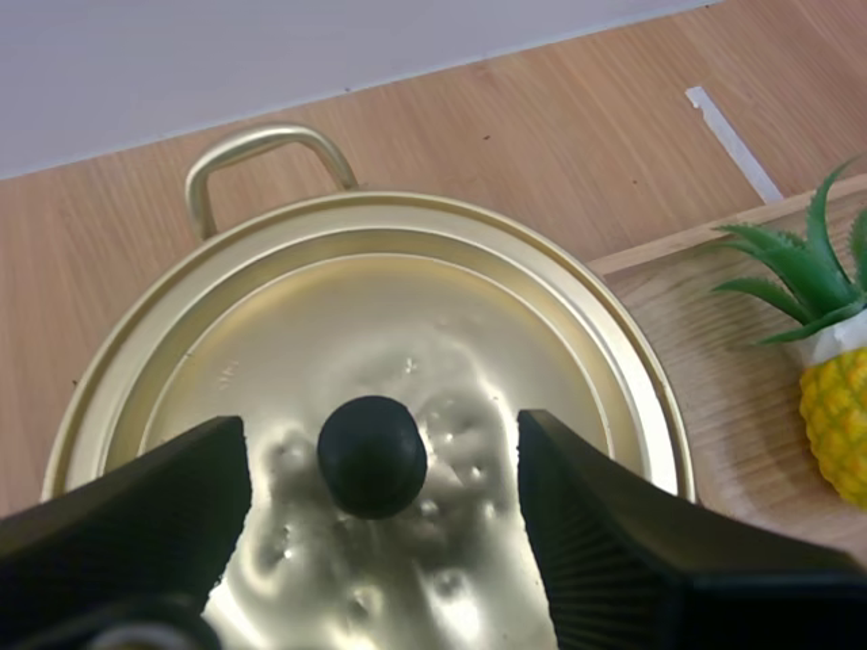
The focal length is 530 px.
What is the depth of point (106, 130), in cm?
26.0
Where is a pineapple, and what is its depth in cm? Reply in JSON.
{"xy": [832, 406], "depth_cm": 18.5}
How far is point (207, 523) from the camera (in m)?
0.10
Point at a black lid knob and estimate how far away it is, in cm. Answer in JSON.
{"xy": [371, 457], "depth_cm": 11.7}
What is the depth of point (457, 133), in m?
0.28
